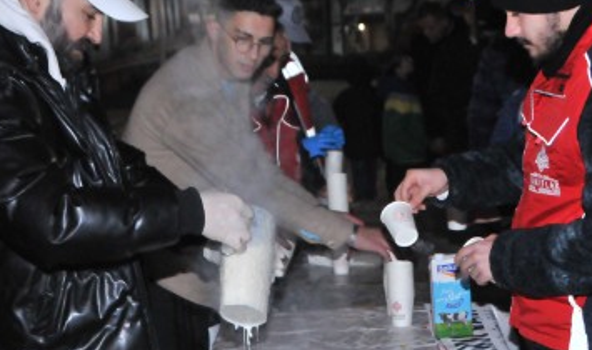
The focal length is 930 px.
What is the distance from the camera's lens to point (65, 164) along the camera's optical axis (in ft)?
8.26

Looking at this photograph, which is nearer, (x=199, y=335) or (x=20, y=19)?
(x=20, y=19)

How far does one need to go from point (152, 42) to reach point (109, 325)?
13484mm

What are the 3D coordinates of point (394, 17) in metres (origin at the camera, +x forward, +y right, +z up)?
(25.68, 2.74, 4.40)

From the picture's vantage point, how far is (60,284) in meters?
2.54

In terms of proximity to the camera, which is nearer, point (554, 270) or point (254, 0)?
point (554, 270)

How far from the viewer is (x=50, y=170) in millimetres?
2399

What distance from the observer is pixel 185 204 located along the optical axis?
2.53 meters

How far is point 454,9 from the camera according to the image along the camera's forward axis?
7.95 m

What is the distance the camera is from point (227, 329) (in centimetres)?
303

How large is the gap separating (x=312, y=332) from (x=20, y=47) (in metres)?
1.26

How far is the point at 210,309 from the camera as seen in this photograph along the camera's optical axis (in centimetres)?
357

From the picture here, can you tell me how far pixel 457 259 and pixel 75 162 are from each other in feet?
3.59

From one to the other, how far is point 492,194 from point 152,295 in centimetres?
137

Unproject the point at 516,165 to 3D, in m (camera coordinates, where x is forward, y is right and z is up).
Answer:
(2.99, 0.72, 0.03)

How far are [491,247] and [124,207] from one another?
0.98 m

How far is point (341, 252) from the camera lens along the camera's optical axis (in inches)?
147

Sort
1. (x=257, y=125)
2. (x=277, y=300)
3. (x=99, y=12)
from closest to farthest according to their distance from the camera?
(x=99, y=12) < (x=277, y=300) < (x=257, y=125)

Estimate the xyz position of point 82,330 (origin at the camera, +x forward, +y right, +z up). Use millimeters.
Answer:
(2571, -576, -421)

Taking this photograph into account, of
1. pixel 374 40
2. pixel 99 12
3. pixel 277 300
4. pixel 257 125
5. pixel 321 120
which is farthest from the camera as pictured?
pixel 374 40

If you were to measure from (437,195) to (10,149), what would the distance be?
1.36 metres

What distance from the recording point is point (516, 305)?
2.67 meters
